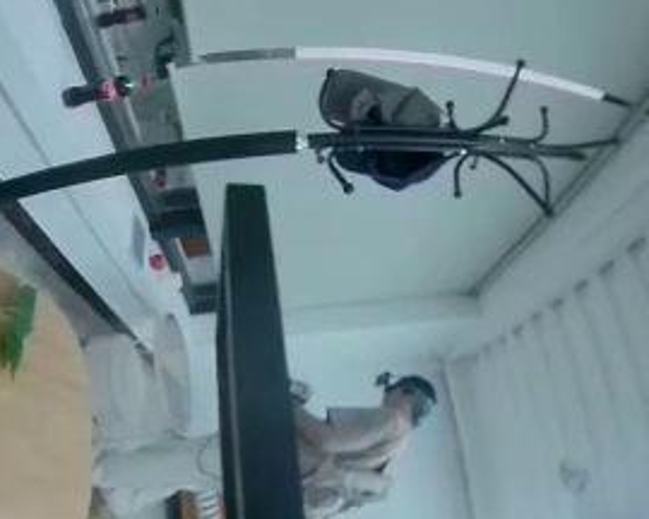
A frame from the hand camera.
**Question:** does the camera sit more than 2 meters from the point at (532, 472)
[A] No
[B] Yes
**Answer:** [B] Yes

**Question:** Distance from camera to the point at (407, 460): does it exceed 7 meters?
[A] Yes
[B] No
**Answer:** [B] No

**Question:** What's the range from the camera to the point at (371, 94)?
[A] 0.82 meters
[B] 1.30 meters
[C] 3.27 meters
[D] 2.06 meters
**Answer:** [A] 0.82 meters

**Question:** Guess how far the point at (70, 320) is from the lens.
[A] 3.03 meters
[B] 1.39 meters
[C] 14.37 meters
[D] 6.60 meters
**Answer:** [B] 1.39 meters

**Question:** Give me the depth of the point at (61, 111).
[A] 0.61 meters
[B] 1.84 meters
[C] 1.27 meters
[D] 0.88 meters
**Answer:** [D] 0.88 meters

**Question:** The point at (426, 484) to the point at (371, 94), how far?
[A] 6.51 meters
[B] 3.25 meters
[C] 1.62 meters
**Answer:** [B] 3.25 meters

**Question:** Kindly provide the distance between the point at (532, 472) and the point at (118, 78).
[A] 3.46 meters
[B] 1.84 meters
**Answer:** [A] 3.46 meters

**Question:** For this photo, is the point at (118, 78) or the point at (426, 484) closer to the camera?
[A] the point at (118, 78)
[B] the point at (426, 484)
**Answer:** [A] the point at (118, 78)

